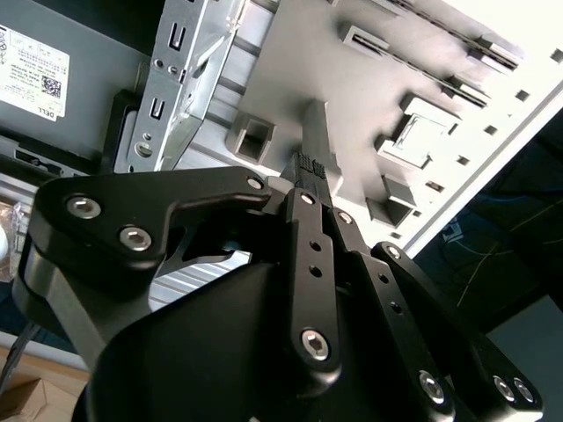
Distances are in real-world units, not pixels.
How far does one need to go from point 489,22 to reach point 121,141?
0.312 meters

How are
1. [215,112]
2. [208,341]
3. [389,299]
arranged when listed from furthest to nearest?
[215,112] > [389,299] > [208,341]

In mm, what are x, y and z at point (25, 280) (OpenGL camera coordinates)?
(-60, -17, -80)

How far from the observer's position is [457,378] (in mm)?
92

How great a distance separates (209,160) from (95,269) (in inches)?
13.10

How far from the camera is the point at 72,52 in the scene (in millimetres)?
179

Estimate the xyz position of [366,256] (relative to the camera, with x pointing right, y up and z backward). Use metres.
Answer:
(0.026, -0.014, -0.106)

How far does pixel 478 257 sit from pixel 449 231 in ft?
0.695

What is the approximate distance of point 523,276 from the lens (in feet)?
5.068

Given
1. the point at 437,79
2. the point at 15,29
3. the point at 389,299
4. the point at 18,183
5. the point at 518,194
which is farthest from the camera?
the point at 518,194

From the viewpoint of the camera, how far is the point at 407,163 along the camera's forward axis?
36.2 cm

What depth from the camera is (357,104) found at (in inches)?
13.37

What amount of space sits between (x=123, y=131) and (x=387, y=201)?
300 mm

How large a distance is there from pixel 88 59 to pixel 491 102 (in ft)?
1.136

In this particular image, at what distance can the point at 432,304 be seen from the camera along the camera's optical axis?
0.351 feet

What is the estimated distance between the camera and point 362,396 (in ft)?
0.226

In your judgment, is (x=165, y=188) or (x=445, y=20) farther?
(x=445, y=20)

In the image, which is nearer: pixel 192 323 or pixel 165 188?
pixel 192 323

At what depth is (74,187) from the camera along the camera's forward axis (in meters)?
0.077

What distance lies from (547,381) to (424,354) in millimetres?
1933

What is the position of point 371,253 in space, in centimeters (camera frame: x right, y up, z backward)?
(3.3, -1.6, -12.8)

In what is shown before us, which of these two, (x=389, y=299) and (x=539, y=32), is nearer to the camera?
(x=389, y=299)

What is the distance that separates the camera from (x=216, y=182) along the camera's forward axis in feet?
0.347
